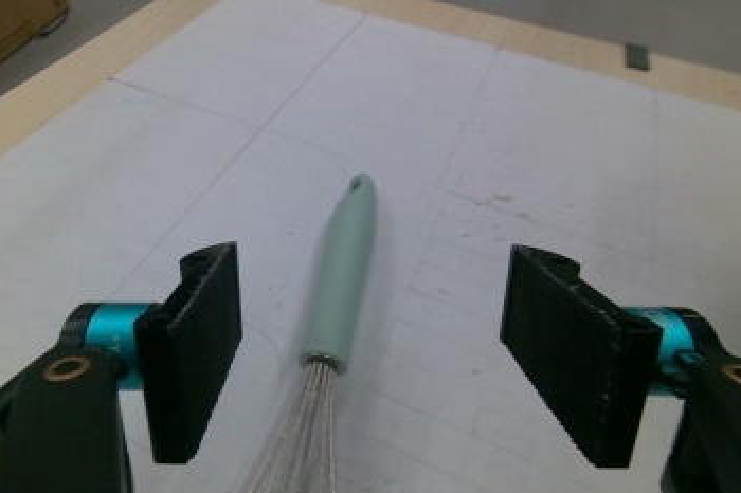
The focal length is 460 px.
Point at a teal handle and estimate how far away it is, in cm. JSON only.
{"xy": [329, 331], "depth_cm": 19.3}
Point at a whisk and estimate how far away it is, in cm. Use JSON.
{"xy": [295, 481], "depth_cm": 18.0}
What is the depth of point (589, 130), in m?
0.33
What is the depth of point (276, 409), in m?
0.20
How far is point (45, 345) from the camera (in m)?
0.21
